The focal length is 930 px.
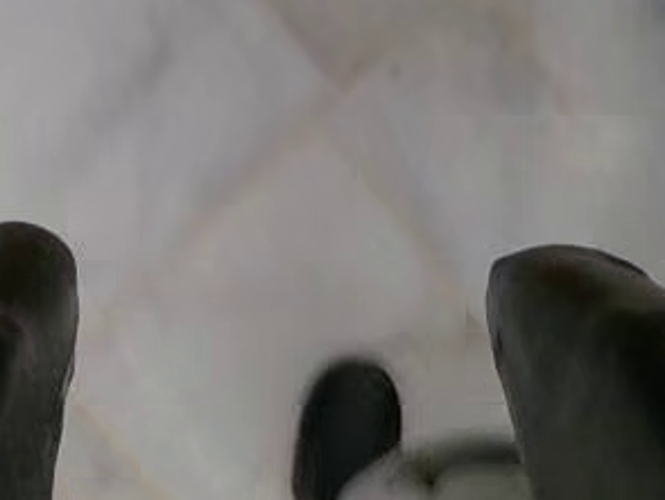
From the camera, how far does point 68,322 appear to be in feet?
0.327

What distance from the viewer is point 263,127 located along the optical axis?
64.3 cm

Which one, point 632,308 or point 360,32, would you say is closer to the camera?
point 632,308

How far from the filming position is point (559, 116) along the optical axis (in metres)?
0.669

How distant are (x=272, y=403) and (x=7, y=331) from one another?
22.46 inches

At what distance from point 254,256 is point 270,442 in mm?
127

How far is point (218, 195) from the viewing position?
2.092 feet

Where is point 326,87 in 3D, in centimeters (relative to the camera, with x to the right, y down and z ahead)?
(-0.5, -11.5, 65.0)

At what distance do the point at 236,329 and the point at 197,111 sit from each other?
154 mm

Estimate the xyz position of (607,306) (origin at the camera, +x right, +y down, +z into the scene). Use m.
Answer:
(0.024, 0.005, 0.084)

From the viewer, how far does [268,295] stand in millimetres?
638

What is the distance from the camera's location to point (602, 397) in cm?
8.1

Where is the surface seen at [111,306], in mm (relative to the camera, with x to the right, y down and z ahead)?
(-153, 39, 627)

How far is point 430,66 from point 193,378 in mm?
274

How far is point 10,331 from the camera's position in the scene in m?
0.073

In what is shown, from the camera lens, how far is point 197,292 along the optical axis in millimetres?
633

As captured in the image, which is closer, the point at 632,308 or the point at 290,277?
the point at 632,308

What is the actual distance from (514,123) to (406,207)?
0.098 meters

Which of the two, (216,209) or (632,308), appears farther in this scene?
(216,209)

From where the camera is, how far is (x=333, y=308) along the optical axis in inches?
25.30
